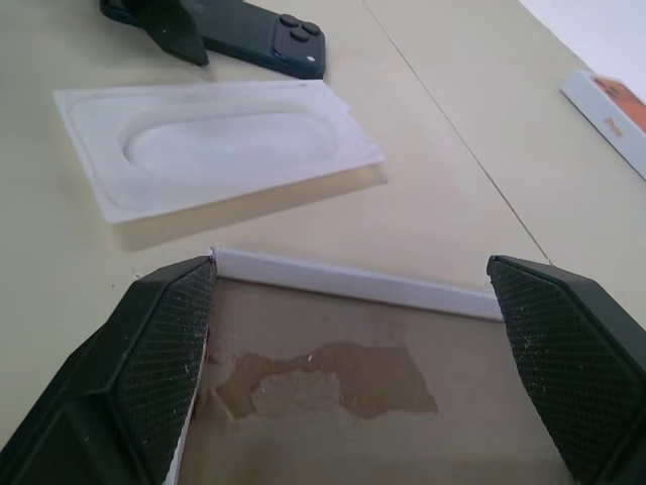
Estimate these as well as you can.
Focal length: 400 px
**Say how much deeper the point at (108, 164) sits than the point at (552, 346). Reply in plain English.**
by 11.9 cm

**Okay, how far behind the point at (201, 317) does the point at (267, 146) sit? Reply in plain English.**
About 15.3 cm.

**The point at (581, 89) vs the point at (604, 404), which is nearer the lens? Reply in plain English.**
The point at (604, 404) is in front.

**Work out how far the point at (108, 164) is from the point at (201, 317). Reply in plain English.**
14.1 cm

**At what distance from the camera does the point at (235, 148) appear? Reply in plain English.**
Around 23.0 cm.

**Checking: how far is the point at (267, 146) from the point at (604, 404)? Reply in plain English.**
Just about 21.2 cm.

